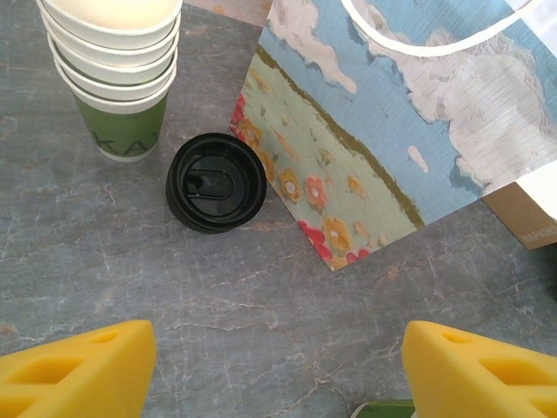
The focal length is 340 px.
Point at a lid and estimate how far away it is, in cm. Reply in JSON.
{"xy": [215, 180], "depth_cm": 32.4}
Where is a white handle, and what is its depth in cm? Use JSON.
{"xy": [411, 50], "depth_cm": 18.6}
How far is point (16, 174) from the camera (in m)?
0.313
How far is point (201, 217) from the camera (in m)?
0.300
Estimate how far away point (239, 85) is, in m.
0.439
